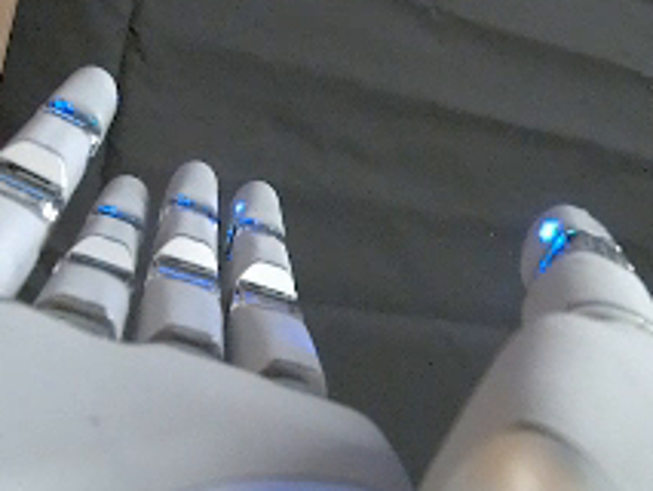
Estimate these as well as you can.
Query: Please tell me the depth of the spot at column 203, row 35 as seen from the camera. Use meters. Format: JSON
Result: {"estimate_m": 0.590}
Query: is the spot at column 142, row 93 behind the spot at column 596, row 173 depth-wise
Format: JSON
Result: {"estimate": false}
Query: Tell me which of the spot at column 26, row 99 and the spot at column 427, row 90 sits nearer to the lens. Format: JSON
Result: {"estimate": "spot at column 26, row 99"}
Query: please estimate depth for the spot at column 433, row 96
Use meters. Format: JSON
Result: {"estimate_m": 0.679}
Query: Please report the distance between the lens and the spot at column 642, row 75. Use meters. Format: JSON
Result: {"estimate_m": 0.752}
